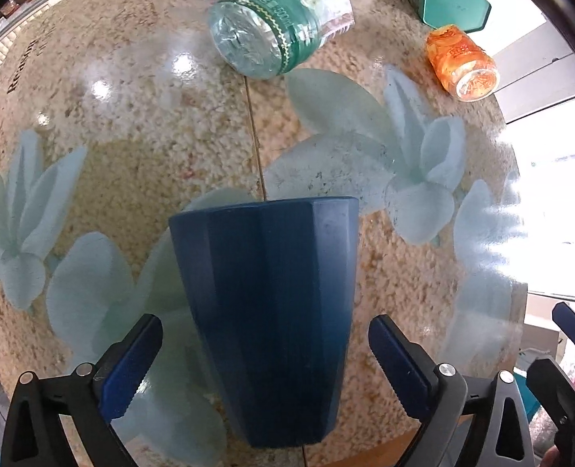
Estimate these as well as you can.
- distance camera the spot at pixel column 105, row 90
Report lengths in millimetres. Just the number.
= 122
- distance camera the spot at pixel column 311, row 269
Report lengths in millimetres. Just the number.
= 73
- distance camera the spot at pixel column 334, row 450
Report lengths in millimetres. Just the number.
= 147
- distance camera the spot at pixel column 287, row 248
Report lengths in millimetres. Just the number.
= 72
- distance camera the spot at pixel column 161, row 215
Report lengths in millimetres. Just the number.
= 130
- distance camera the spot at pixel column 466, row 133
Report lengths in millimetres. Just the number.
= 181
